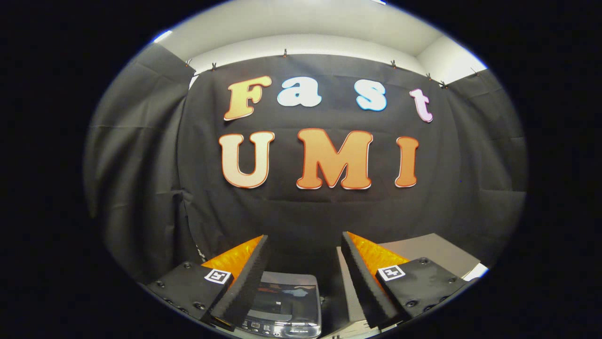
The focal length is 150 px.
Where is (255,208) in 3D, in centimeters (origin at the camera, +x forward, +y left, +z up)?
(77.3, 27.1, -22.9)

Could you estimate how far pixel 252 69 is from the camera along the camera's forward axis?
0.753 meters

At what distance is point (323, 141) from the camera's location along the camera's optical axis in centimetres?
73.2

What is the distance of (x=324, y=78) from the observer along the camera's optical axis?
73.7cm

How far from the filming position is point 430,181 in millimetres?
716

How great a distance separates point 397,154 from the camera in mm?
723

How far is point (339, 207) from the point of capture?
75.0 centimetres

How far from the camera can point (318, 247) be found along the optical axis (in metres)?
0.767

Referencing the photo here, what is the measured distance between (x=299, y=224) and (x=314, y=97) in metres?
0.799

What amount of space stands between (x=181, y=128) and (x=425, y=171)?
61.73 inches

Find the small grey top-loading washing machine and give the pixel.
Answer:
(287, 306)

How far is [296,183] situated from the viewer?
0.750 meters

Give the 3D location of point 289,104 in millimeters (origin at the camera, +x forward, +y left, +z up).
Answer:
(749, 87, 425)

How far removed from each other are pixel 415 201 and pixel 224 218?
118.5cm

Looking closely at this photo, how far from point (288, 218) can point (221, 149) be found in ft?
1.908
